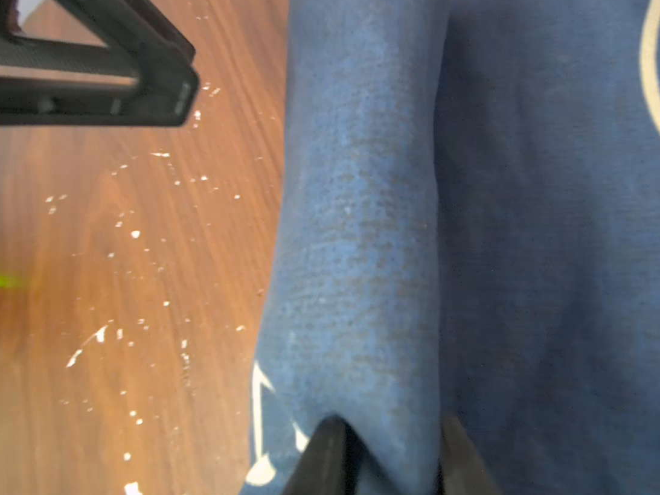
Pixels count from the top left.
Question: Would you say pixel (89,256) or pixel (378,287) is farther from the camera?
Answer: My answer is pixel (89,256).

Question: Would you say pixel (650,317) or pixel (323,415) is farther from the camera?
Answer: My answer is pixel (650,317).

Question: Would you say pixel (554,302) or pixel (164,277) is farther from the camera?
Answer: My answer is pixel (164,277).

Question: Looking at this photo, what's the depth of pixel (76,277)? No need to be exact.
Answer: Roughly 27 cm.

Question: Roughly how far is pixel (76,277) from pixel (323,415) in the actual scene? No need to be exact.
Answer: Around 24 cm, point to point.

